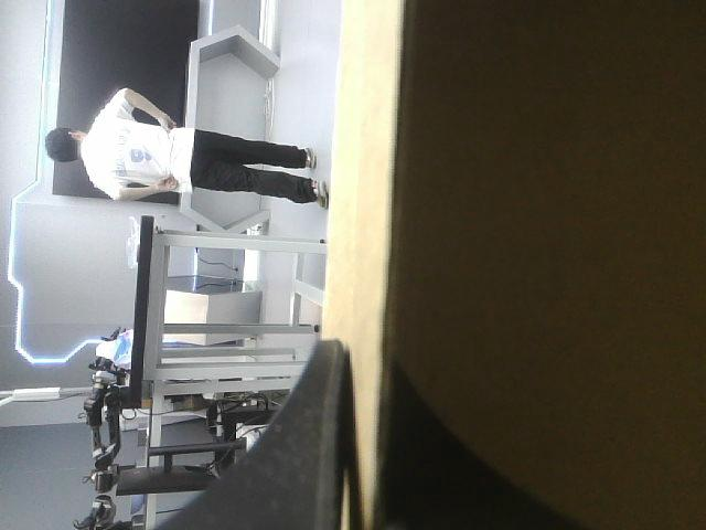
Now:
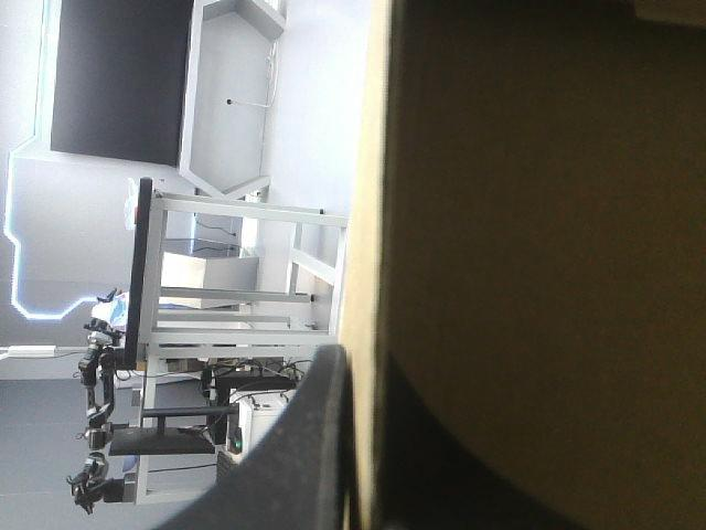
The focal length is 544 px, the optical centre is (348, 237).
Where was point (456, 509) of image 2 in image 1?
on the gripper
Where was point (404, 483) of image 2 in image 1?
on the gripper
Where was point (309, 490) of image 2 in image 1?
on the gripper
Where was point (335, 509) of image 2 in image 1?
on the gripper
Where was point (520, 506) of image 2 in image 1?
on the gripper
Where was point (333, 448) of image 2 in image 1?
on the gripper
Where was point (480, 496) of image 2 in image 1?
on the gripper
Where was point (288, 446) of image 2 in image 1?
on the gripper
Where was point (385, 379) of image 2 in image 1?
on the gripper
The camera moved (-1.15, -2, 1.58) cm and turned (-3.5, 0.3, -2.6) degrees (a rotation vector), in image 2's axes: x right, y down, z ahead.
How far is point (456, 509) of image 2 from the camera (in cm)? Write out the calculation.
Match in image 1: it moves with the camera, so can't triangulate
Depth ≈ 6.1 cm
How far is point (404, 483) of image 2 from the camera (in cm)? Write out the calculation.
Match in image 1: it moves with the camera, so can't triangulate
Depth ≈ 6.7 cm
